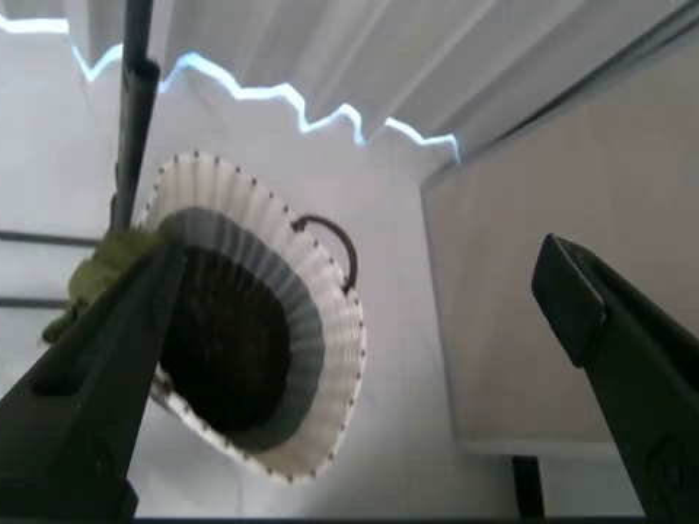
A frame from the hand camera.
- the spot at (380,86) camera range: 1.32 metres.
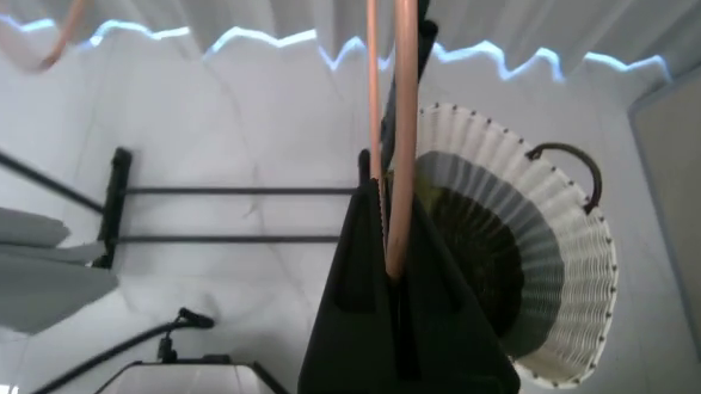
- the spot at (681,182) camera range: 1.10 metres.
